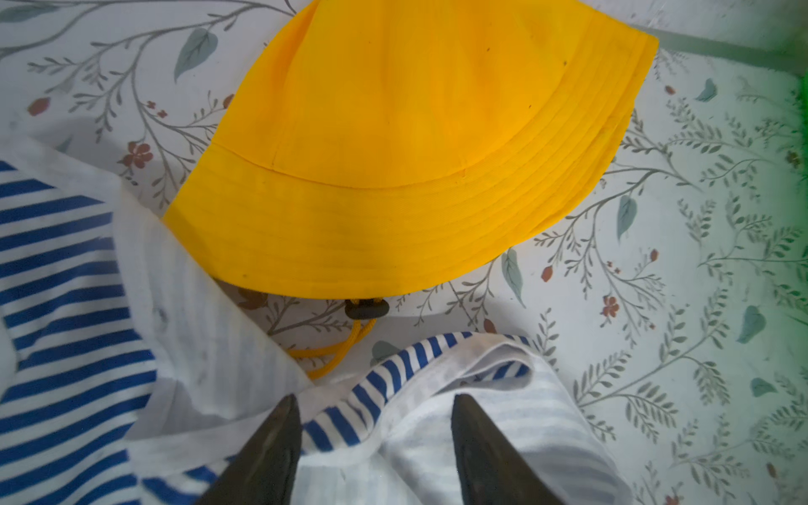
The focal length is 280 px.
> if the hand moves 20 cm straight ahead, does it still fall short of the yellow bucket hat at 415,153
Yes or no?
no
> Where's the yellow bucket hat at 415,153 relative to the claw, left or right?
right
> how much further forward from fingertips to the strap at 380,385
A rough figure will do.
2 cm
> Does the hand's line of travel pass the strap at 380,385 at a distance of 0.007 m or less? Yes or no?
no
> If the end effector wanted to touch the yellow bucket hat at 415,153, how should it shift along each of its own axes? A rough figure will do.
1 cm right; 6 cm up; 9 cm forward
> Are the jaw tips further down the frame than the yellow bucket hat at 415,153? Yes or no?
yes
